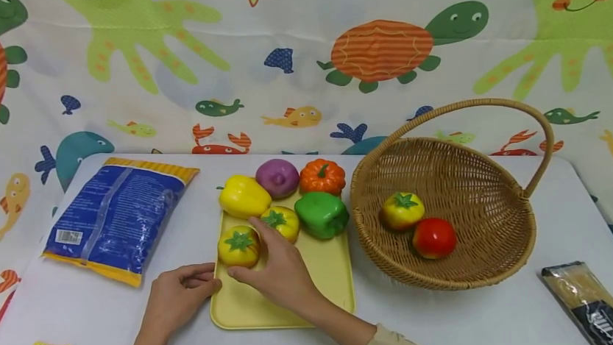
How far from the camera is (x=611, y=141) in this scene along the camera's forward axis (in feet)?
2.040

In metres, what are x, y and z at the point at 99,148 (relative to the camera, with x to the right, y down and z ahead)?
(-0.431, -0.056, 0.717)

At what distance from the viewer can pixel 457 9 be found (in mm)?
480

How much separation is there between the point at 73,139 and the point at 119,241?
0.278m

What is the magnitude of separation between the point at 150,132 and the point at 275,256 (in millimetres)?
416

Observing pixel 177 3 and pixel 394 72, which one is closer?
pixel 177 3

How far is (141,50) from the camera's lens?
20.82 inches

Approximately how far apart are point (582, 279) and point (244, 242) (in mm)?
521

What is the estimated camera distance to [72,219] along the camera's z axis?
55.1cm

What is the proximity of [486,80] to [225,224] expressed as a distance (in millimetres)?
508

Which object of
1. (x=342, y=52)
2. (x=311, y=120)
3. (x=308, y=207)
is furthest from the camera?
(x=311, y=120)

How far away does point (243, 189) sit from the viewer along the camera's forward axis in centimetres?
59.1

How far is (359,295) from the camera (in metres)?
0.526

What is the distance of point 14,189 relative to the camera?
52.0 centimetres

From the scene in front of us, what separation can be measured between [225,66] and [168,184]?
248mm

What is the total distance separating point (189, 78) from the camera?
1.872 feet

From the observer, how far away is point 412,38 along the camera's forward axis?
513 mm

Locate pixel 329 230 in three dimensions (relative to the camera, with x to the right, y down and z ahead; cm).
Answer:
(3.8, 10.7, 56.7)

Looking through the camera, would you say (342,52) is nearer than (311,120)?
Yes

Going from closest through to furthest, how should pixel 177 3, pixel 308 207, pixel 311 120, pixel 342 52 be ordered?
pixel 177 3 < pixel 342 52 < pixel 308 207 < pixel 311 120

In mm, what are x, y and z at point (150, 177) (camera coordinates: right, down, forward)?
(-278, 10, 611)

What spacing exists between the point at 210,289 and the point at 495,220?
465 mm

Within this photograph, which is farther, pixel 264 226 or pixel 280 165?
pixel 280 165
